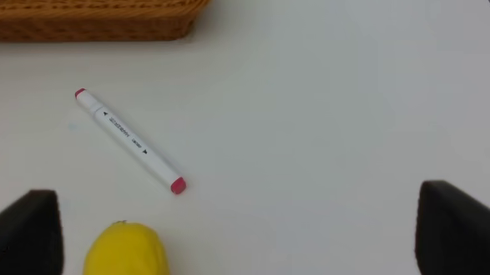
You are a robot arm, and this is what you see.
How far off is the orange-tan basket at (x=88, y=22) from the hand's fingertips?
41.3 cm
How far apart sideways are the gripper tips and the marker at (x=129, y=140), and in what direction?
8.3 cm left
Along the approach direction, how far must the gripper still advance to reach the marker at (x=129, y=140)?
28.5 cm
